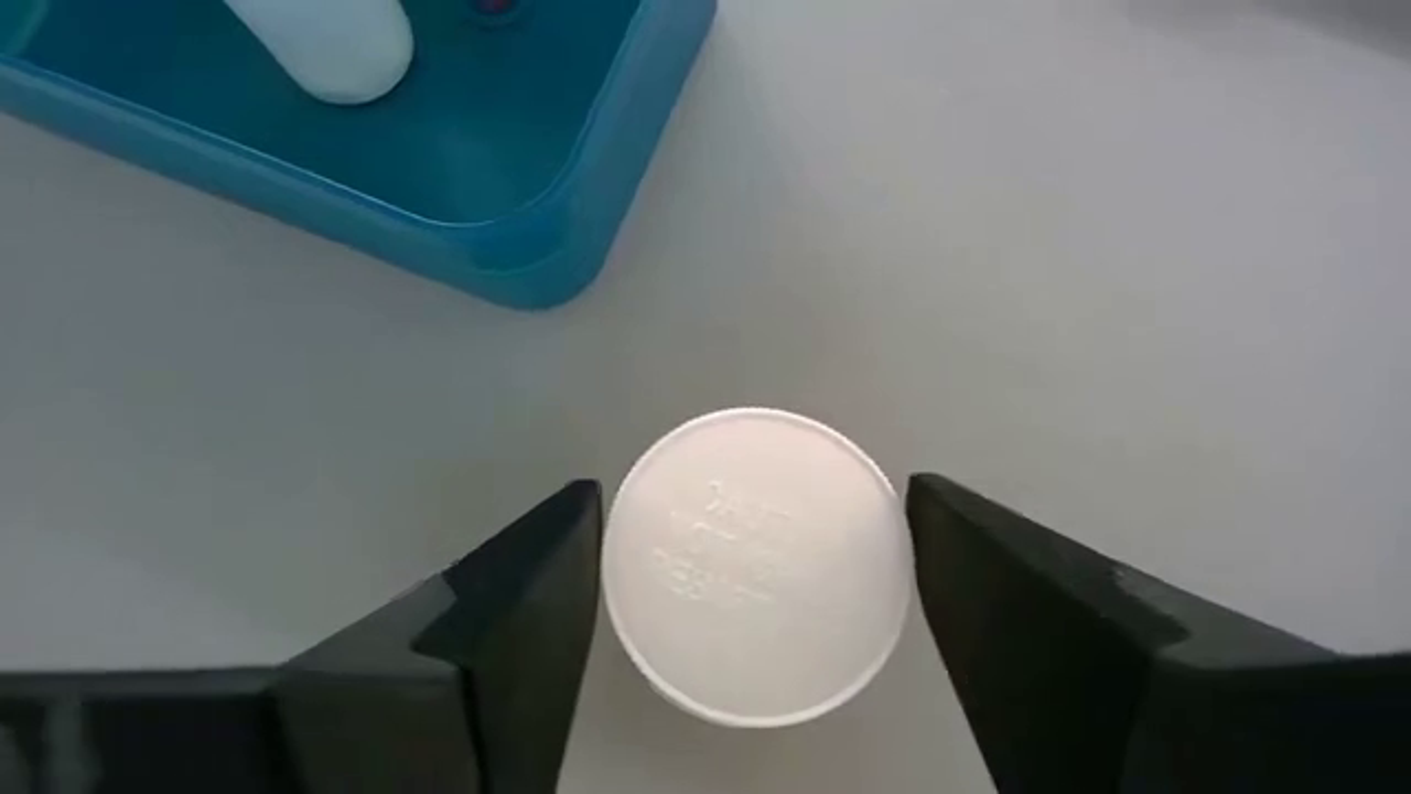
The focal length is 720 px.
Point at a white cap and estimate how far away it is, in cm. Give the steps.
Position in the image: (757, 543)
Edges: (757, 409), (757, 726)
Span in the image = 726 - 409 = 317 px
Actual span ≈ 4.5 cm
Distance = focal length × actual span / span in the image = 720 × 4.5 / 317 = 10.2 cm
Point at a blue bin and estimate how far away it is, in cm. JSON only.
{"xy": [468, 177], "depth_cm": 18.5}
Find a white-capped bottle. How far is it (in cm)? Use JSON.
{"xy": [336, 40], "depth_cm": 16.1}
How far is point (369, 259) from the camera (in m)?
0.184
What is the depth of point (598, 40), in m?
0.193
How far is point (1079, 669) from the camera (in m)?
0.069
